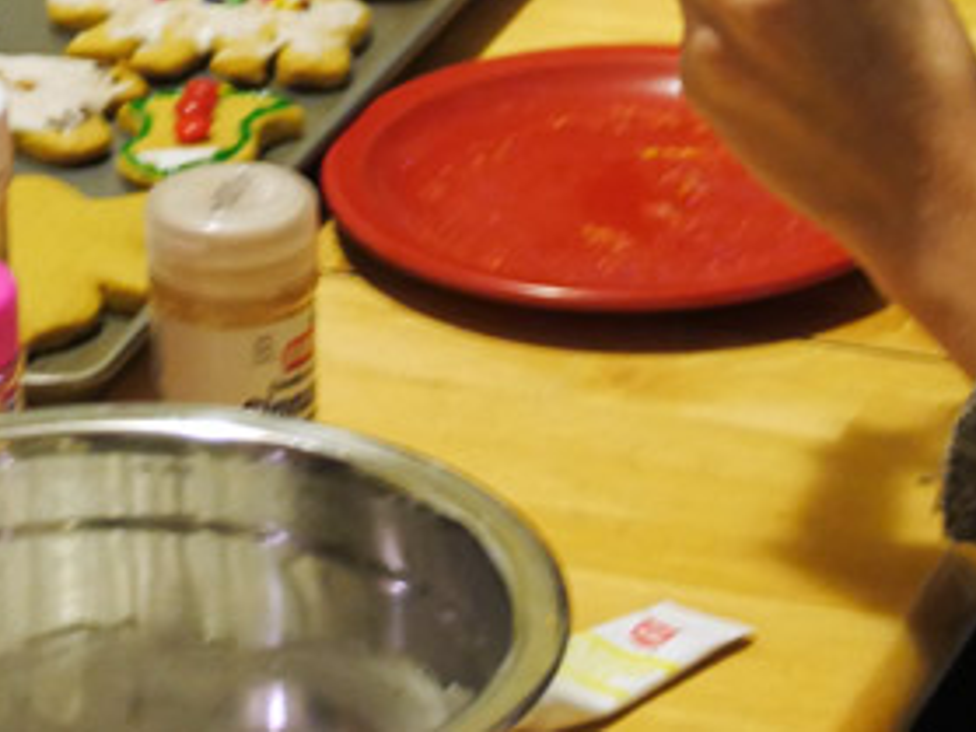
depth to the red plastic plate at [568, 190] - 5 ft
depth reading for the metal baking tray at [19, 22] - 5 ft
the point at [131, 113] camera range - 5 ft
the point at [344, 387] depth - 5 ft
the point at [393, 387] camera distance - 5 ft
